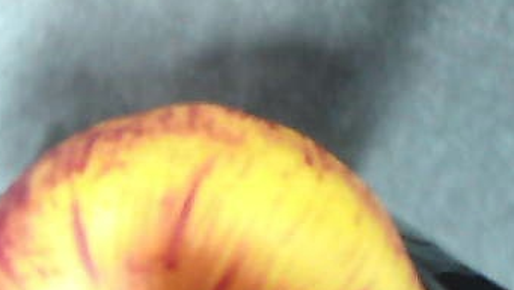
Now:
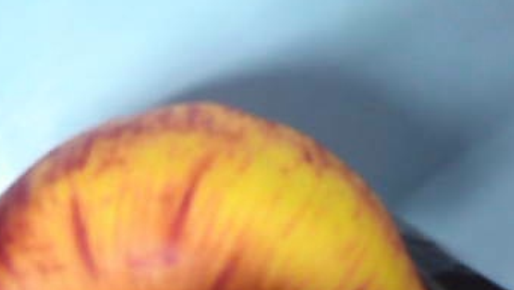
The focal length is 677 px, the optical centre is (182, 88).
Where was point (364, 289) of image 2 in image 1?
moved
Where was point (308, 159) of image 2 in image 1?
moved
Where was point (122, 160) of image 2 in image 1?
moved
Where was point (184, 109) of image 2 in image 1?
moved
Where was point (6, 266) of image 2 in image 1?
moved
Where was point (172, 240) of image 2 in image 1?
moved
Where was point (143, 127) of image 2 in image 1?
moved
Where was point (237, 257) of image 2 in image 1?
moved
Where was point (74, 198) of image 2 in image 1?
moved
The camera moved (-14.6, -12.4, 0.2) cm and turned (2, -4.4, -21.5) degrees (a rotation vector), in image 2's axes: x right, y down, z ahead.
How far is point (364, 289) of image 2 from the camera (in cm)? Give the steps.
Same point in image 1: it moved, so can't triangulate
Depth ≈ 7.7 cm
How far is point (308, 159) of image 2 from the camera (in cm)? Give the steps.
Same point in image 1: it moved, so can't triangulate
Depth ≈ 8.4 cm
